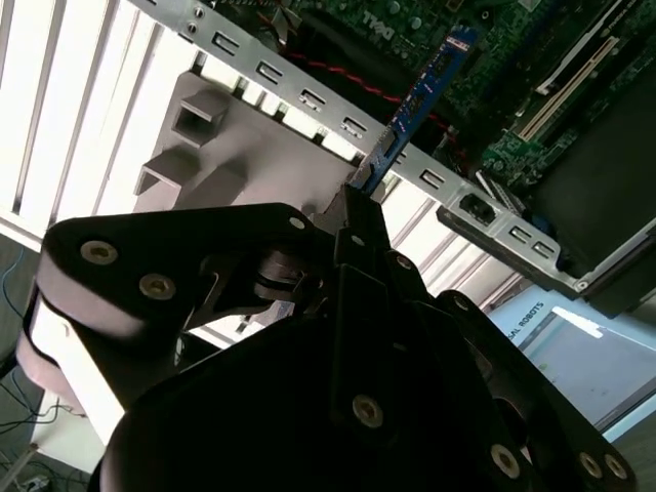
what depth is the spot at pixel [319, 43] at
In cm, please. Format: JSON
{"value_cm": 18.3}
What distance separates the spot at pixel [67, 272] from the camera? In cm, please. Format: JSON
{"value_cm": 7.0}
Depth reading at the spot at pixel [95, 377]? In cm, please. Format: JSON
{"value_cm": 6.9}
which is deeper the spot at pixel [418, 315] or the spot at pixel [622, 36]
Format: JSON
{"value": "spot at pixel [622, 36]"}
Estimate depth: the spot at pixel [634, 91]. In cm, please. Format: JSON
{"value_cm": 29.2}
